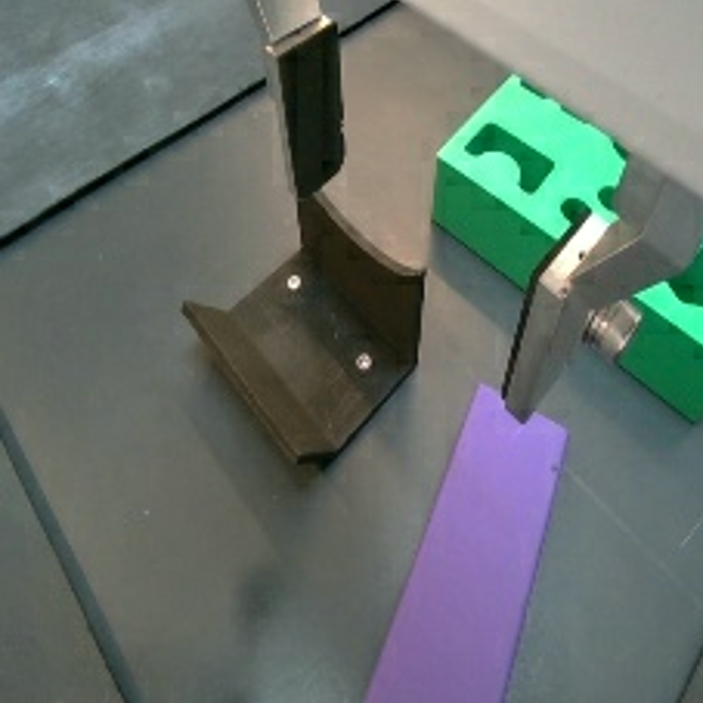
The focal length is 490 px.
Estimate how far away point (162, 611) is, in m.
0.27
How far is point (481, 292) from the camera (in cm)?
37.5
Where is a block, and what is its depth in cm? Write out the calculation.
Pixel: (441, 673)
Opposite edges: (419, 557), (528, 594)
Size in the image = √((528 - 419)² + (594 - 557)²) = 115 px
Physical size ≈ 5.6 cm
Depth = focal length × physical size / size in the image = 490 × 5.6 / 115 = 23.9 cm
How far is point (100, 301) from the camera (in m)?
0.36
